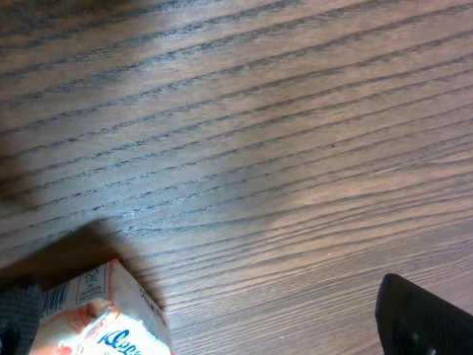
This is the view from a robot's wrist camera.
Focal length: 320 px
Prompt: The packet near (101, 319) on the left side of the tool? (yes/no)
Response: yes

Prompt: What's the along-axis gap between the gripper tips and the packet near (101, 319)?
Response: 0.5 cm or so.

